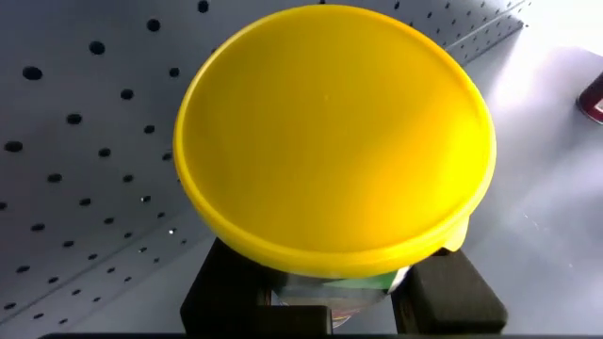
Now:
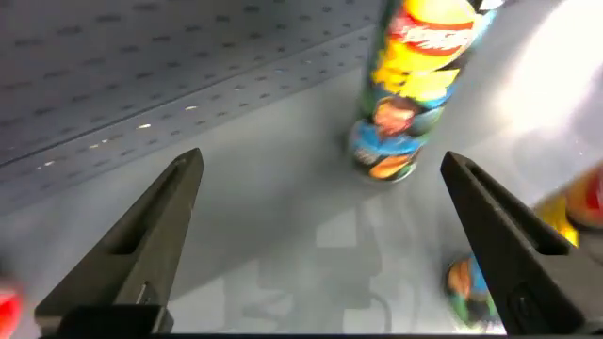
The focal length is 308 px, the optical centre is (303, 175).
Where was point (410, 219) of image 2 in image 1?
out of view
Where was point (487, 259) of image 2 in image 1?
on the gripper
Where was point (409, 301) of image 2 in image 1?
out of view
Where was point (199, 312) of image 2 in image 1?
out of view
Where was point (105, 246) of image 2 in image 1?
on the gripper
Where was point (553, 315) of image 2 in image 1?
on the gripper
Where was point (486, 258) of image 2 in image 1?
on the gripper
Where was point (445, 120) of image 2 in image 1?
hidden
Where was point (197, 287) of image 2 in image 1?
out of view
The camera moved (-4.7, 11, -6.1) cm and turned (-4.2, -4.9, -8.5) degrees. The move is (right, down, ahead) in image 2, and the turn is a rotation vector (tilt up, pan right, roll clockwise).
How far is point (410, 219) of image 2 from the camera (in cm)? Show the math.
In image 1: out of view, so can't triangulate
Depth ≈ 27.2 cm
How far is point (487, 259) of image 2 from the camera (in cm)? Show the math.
In image 1: it moves with the camera, so can't triangulate
Depth ≈ 9.4 cm
